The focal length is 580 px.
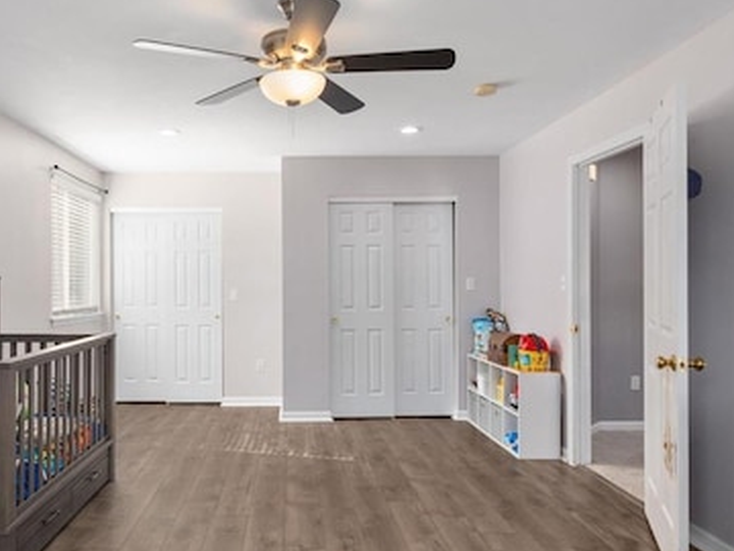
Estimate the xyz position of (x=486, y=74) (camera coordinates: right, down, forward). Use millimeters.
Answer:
(634, -1109, 3373)

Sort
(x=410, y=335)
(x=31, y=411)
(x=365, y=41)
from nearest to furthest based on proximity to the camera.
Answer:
(x=31, y=411), (x=365, y=41), (x=410, y=335)

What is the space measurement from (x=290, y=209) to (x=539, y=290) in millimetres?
2197

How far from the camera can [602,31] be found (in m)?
2.88

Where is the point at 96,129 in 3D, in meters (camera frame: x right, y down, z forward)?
(-2.01, -1.08, 4.09)

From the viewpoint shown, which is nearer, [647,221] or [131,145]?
[647,221]

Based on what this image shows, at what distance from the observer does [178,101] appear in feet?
11.6

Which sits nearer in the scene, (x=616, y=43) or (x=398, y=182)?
(x=616, y=43)

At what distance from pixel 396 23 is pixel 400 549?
7.79 feet

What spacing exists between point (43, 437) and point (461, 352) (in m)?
3.72

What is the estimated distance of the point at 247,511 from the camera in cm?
305

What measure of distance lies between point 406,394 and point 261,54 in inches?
138

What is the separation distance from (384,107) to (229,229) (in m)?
2.59

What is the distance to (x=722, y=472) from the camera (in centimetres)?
276

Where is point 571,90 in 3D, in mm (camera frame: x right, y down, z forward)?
(1202, -1109, 3746)

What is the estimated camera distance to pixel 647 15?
2.73 metres

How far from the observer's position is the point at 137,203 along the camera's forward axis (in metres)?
5.74

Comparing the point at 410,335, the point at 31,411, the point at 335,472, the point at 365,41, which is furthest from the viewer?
the point at 410,335

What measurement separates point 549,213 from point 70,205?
13.2ft

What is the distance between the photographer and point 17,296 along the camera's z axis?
389cm

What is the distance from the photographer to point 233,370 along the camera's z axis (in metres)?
5.84

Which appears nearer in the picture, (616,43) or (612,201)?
(616,43)

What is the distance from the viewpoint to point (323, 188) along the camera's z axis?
5291 mm
